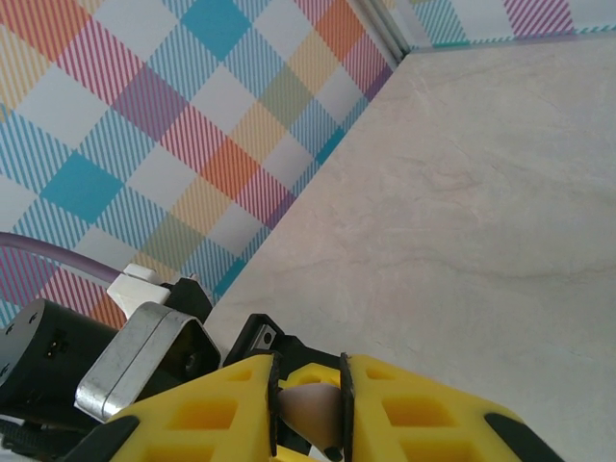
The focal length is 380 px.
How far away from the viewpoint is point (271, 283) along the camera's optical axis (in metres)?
0.640

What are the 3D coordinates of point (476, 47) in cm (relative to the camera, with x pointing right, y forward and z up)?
(29.1, 63.0, 31.0)

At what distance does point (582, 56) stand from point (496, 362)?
407 millimetres

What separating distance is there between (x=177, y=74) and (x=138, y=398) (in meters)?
0.604

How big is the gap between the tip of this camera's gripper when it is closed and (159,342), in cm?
6.3

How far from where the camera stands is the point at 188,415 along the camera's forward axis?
2.71 inches

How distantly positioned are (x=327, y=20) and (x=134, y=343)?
0.737 m

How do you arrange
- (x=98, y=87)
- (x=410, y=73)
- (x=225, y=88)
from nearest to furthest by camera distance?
(x=98, y=87)
(x=225, y=88)
(x=410, y=73)

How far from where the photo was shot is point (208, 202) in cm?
70.9

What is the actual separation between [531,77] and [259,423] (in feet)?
1.978

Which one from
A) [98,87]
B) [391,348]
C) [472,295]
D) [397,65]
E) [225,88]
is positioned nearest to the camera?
[472,295]

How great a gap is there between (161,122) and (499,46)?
0.556 m

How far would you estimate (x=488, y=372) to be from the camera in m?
0.355

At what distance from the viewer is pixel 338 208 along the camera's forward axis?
2.080 ft

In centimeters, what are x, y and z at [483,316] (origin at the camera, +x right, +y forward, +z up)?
(18.5, 38.6, -8.6)

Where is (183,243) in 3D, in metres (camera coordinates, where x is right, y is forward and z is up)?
(-0.226, 0.710, -0.020)

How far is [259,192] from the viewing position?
75.6 cm

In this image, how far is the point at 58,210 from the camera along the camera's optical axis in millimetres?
590

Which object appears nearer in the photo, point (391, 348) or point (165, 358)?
point (165, 358)

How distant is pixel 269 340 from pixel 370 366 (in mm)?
131

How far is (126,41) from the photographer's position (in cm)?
56.4

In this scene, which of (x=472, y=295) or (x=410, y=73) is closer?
(x=472, y=295)

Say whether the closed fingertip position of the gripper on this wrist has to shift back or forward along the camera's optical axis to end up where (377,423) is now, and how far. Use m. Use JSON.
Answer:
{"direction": "back", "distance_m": 0.033}

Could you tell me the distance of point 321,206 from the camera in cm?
66.4

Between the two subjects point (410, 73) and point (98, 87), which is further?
point (410, 73)

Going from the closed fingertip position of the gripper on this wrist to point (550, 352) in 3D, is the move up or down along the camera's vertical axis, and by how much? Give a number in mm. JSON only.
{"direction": "down", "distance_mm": 71}

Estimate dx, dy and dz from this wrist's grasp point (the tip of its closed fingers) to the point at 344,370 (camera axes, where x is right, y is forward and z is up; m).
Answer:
(0.007, -0.010, 0.005)
